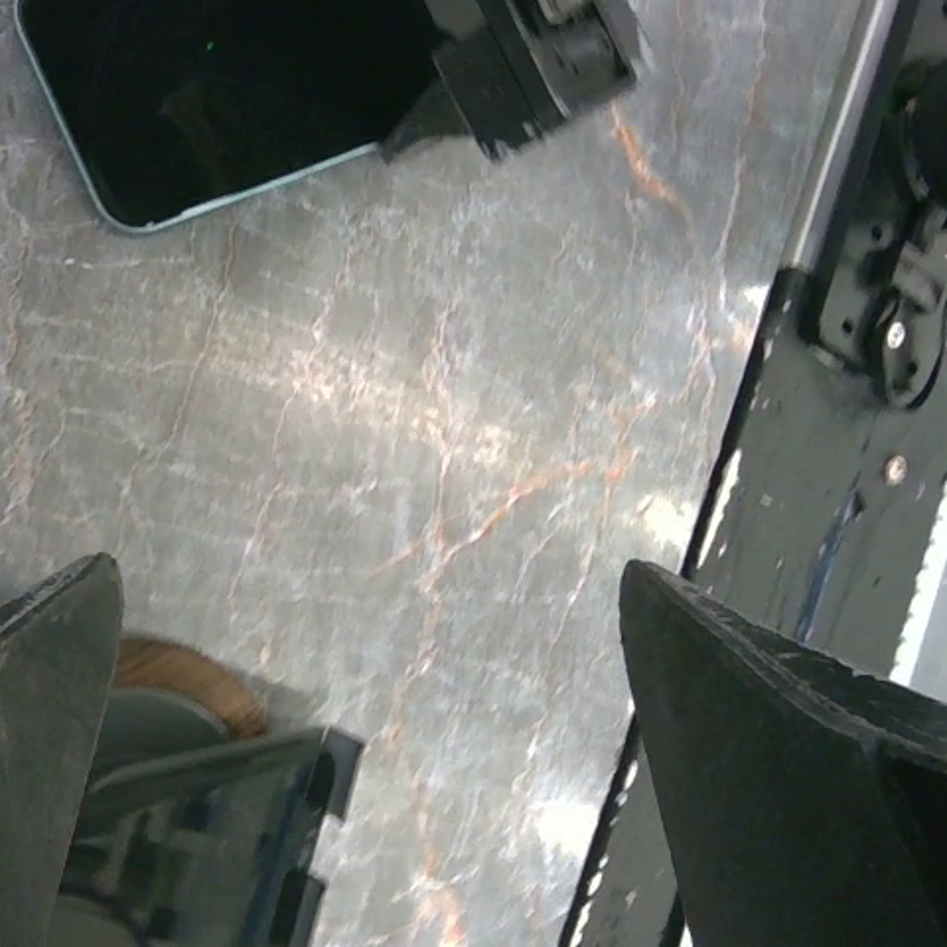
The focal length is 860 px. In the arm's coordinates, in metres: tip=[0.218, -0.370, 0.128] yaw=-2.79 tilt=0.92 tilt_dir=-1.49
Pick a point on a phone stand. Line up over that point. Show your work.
Phone stand: pixel (214, 780)
Going straight down, the gripper lands at: (247, 534)
Offset right in the image ≈ -0.018 m
Offset up in the image ≈ -0.055 m
Image right, in the arm's axes = (cos(yaw), sin(yaw)) = (cos(-2.79), sin(-2.79)) = (-0.939, -0.344)
Image up, in the arm's axes = (-sin(yaw), cos(yaw)) = (0.344, -0.939)
Move = offset right × image right + offset up × image up = -0.018 × (-0.939, -0.344) + (-0.055) × (0.344, -0.939) = (-0.002, 0.058) m
Target = tip + move = (0.218, -0.370) + (-0.002, 0.058) = (0.216, -0.312) m
Distance to move = √((-0.002)² + 0.058²) = 0.058 m
Lined up to begin with (within 0.02 m)? 0.058 ≥ 0.02, so no
